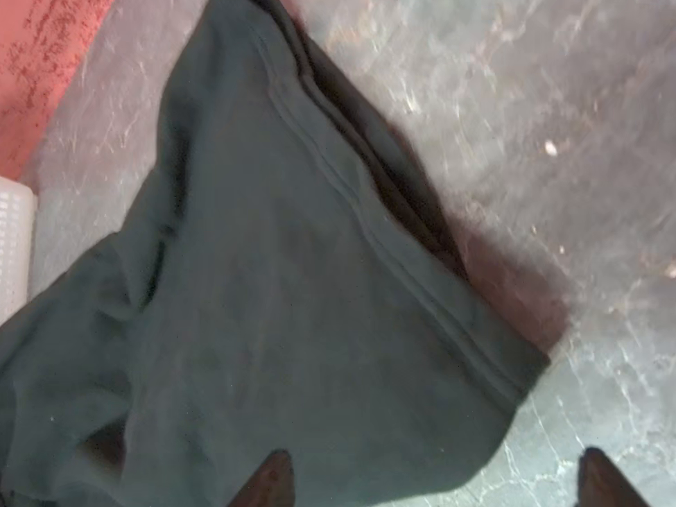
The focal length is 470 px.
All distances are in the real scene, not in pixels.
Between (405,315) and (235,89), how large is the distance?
186mm

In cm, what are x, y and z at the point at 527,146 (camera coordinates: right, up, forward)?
(8.2, 4.3, 18.8)

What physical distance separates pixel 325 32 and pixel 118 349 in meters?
0.27

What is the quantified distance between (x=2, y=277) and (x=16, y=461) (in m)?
0.30

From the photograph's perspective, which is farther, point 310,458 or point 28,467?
point 28,467

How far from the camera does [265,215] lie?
0.914ft

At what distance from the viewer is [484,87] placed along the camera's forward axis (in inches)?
8.01

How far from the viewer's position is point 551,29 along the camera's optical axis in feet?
0.59

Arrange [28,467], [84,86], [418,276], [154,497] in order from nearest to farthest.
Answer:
[418,276]
[154,497]
[28,467]
[84,86]

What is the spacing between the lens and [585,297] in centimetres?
16.9

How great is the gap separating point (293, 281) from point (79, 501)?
25.5cm

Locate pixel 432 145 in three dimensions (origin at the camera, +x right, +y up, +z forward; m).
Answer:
(0.047, 0.050, 0.224)

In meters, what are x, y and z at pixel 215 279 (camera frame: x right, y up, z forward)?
(-0.071, -0.013, 0.307)

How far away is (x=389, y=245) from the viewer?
0.21 meters

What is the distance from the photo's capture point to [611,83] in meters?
0.16

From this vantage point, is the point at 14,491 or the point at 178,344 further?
the point at 14,491

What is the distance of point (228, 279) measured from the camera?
0.978 feet

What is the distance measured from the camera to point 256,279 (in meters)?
0.28

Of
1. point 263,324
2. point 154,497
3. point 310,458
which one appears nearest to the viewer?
point 310,458

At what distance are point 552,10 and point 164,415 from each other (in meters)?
0.30

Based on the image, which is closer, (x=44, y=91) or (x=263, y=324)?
(x=263, y=324)

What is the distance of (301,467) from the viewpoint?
22.9 centimetres

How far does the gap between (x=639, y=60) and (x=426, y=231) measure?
110 millimetres
